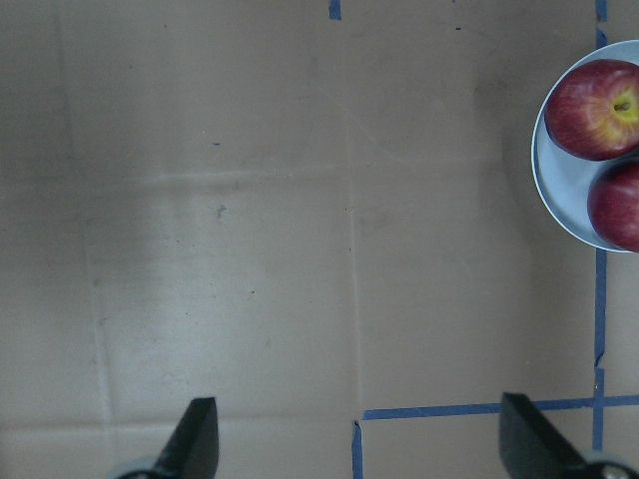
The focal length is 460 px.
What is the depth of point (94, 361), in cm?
44.9
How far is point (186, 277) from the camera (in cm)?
44.0
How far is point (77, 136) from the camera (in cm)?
42.8
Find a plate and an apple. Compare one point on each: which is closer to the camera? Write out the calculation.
Plate: at (564, 177), depth ~ 41.6 cm
Apple: at (591, 115), depth ~ 35.0 cm
Compare the depths: 35.0 < 41.6
Closer: apple
